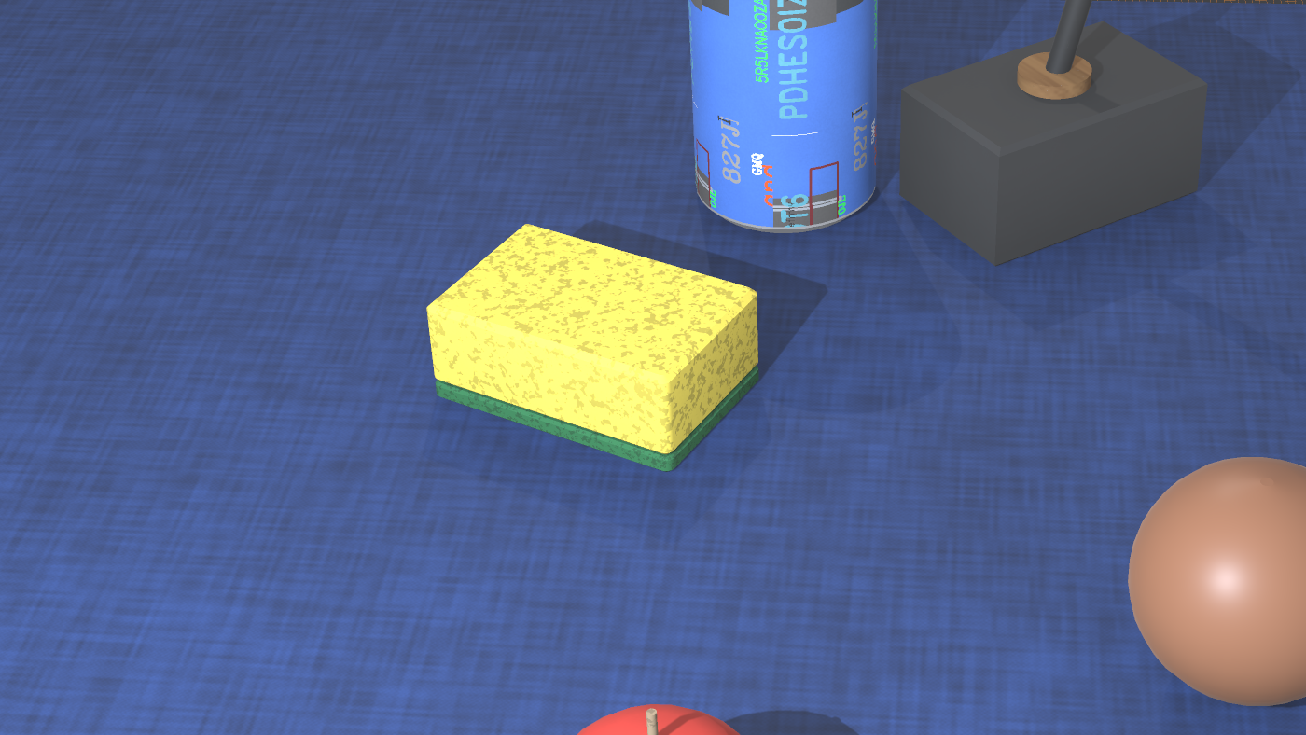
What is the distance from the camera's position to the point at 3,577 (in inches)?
28.81

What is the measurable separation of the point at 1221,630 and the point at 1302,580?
0.024 m

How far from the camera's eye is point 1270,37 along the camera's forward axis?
0.978 m

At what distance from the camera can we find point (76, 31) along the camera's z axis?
1.031 meters

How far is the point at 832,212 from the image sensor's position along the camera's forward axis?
2.845 ft

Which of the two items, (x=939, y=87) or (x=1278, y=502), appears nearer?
(x=1278, y=502)

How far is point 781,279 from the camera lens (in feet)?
2.782

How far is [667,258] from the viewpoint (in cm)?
86.2

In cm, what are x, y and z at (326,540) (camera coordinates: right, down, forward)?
(-9.9, 5.3, 74.0)

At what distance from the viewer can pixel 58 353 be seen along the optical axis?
0.830 m

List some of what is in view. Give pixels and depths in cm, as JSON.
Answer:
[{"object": "sponge", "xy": [595, 345], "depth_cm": 75.5}]

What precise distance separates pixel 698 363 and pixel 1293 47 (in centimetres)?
34.8

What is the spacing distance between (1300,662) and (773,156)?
29.6 centimetres

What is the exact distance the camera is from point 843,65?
2.745 feet

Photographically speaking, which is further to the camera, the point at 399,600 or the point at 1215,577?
the point at 399,600

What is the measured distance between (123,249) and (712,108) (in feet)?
0.723

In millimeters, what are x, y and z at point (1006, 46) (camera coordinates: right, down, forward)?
(143, -130, 982)

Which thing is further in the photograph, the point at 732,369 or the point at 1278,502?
the point at 732,369
